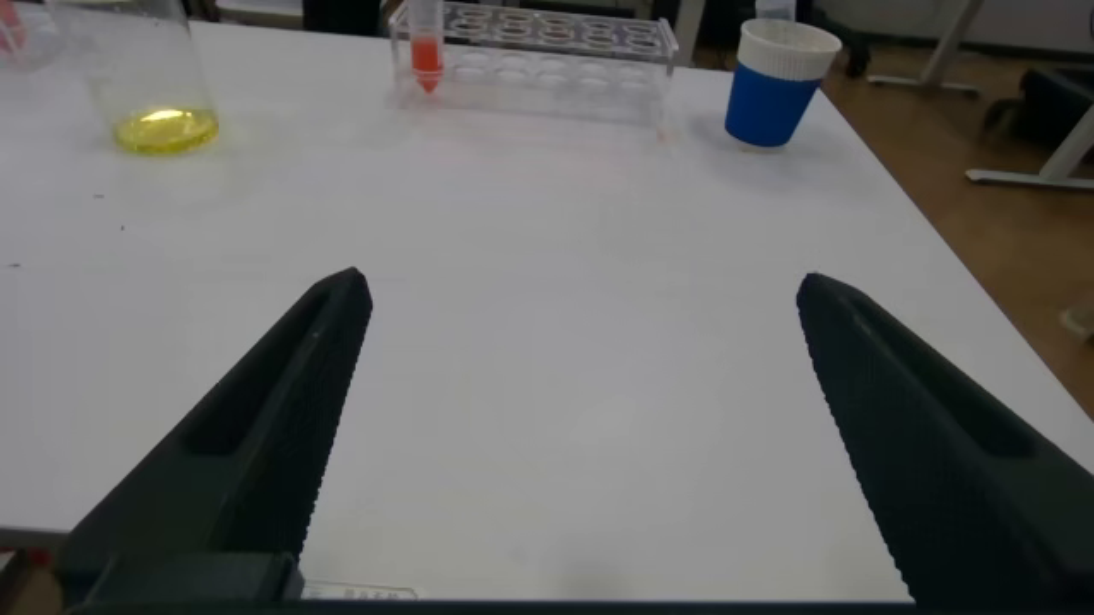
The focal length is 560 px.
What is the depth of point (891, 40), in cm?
323.1
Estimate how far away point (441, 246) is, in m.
0.358
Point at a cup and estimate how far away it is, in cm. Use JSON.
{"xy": [788, 50], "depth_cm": 42.2}
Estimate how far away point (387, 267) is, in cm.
34.0
